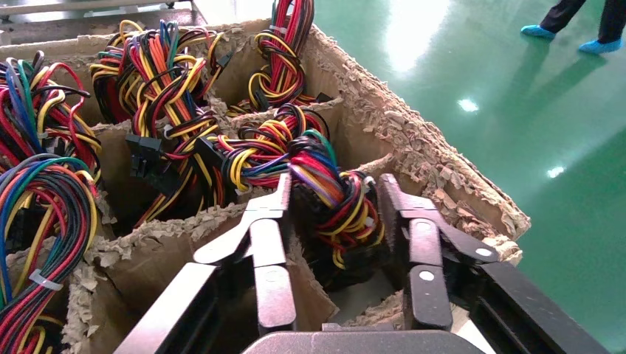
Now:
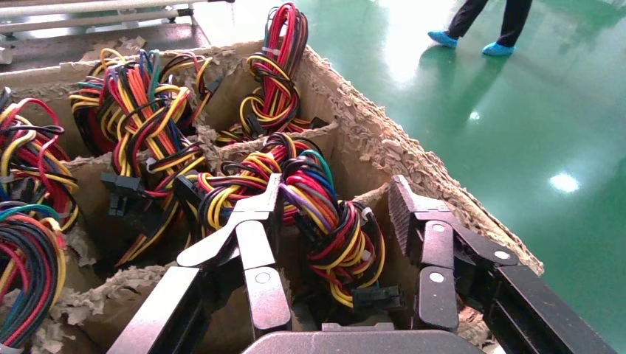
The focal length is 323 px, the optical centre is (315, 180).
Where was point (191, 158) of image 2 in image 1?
[206, 125]
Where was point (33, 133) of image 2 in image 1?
[63, 95]
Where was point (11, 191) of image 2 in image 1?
[45, 147]
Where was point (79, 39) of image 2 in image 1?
[77, 23]
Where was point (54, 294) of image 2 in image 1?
[88, 239]
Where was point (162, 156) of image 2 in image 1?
[178, 122]
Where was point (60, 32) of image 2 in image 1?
[56, 16]
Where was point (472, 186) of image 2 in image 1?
hidden
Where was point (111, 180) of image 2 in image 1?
[136, 140]
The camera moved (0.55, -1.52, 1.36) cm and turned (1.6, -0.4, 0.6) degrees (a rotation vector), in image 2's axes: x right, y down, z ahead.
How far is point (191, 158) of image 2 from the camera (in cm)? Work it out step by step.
Match in image 1: (206, 125)
Lens distortion: small
Without the rotation = (206, 125) rotated by (-1.6, 0.4, -0.6) degrees = (208, 135)
Shift in y = 135 − 158 = -23 px
Pixels from centre = 135 − 180 = -45 px
Depth = (focal length × move down − pixels from centre × move ahead) / shift = (323 × (-1.52) − (-45) × 1.36) / (-23) = (-490.96 − (-61.2)) / (-23) = -429.76 / (-23) = 18.7 cm
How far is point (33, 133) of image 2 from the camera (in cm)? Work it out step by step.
Match in image 1: (63, 95)
Lens distortion: small
Without the rotation = (63, 95) rotated by (-1.6, 0.4, -0.6) degrees = (67, 108)
Shift in x = 67 − 33 = 34 px
Pixels from centre = 67 − 315 = -248 px
Depth = (focal length × move right − pixels from centre × move ahead) / shift = (323 × 0.55 − (-248) × 1.36) / 34 = (177.65 − (-337.28)) / 34 = 514.93 / 34 = 15.1 cm
